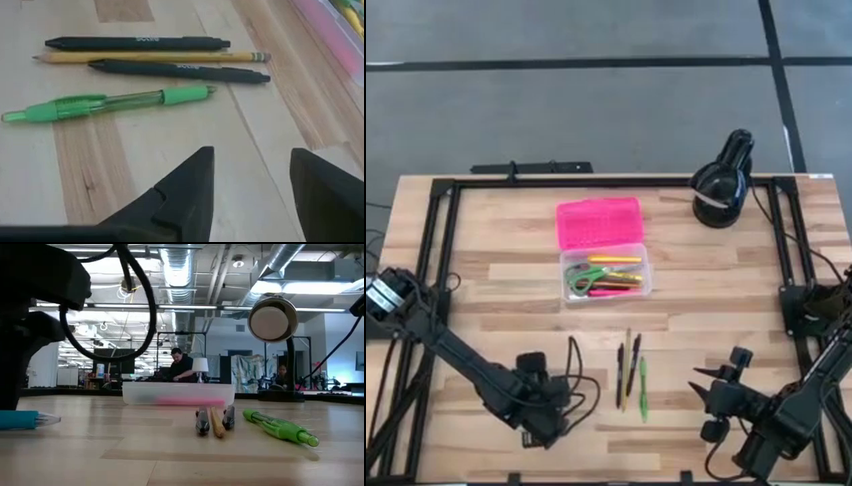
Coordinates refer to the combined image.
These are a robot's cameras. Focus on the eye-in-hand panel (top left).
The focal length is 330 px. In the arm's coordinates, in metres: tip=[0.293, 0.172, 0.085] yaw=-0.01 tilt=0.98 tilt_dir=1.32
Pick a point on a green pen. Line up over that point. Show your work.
Green pen: pixel (107, 101)
Where the gripper would land: (179, 229)
Error right in the image ≈ -0.057 m
Error up in the image ≈ 0.076 m
Image right, in the arm's axes = (cos(yaw), sin(yaw)) = (cos(-0.01), sin(-0.01)) = (1.000, -0.010)
Image up, in the arm's axes = (-sin(yaw), cos(yaw)) = (0.010, 1.000)
Move = error right × image right + error up × image up = -0.057 × (1.000, -0.010) + 0.076 × (0.010, 1.000) = (-0.056, 0.077) m
New position = tip + move = (0.293, 0.172) + (-0.056, 0.077) = (0.237, 0.249) m
Distance to move = √((-0.056)² + 0.077²) = 0.095 m
Lined up before the move (within 0.02 m)? 0.095 ≥ 0.02, so no
